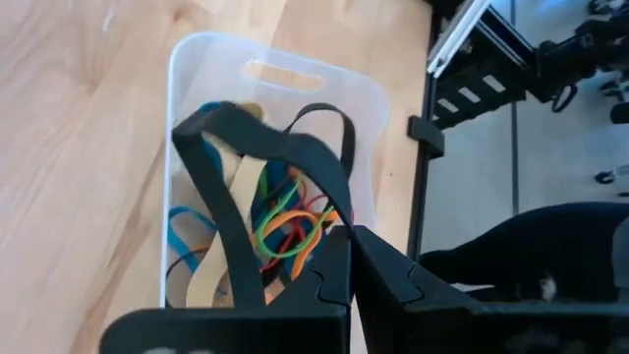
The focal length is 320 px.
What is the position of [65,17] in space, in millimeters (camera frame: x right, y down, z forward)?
(-162, -105, 202)

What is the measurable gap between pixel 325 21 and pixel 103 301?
30.2 centimetres

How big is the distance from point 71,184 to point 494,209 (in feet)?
6.78

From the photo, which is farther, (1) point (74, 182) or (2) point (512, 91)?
(2) point (512, 91)

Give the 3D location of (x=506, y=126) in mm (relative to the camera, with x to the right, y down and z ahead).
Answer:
(1302, -371, 2171)

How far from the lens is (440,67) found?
0.39m

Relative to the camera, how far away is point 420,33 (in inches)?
15.96

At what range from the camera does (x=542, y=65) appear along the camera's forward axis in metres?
0.50

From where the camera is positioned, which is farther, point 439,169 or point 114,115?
point 439,169

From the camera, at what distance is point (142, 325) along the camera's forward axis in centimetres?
3.5

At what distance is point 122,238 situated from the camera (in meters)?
0.19

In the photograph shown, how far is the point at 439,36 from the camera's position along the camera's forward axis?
40.7cm

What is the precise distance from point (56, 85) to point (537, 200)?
8.501 ft

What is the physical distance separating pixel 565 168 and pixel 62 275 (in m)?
3.17

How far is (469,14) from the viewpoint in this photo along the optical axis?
0.36 meters

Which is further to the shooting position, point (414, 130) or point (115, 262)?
point (414, 130)

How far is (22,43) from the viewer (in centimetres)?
18.7
